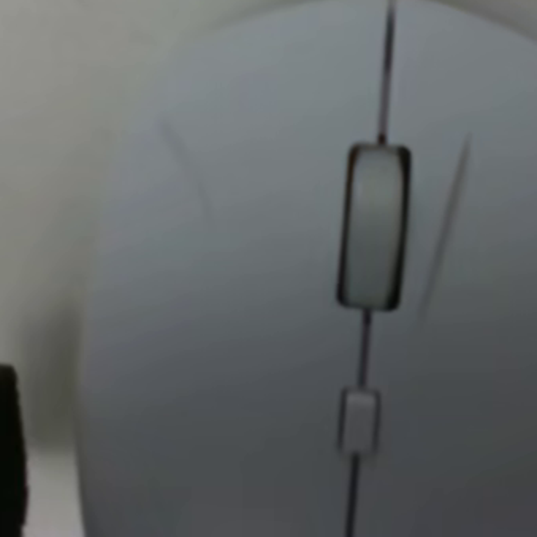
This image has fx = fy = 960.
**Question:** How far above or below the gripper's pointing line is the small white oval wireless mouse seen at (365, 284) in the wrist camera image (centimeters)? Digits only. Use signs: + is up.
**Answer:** +2.4

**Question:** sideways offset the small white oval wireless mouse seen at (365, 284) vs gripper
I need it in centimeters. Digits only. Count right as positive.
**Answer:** +0.4

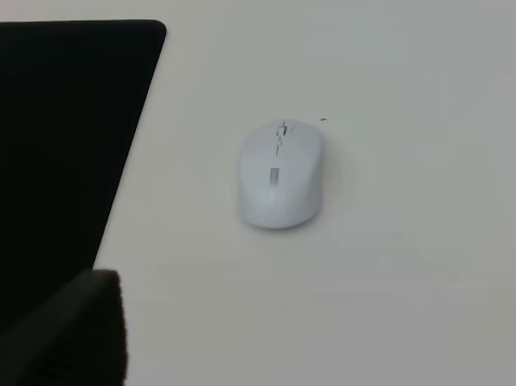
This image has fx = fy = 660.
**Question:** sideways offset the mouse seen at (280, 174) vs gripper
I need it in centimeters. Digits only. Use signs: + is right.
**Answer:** -1.6

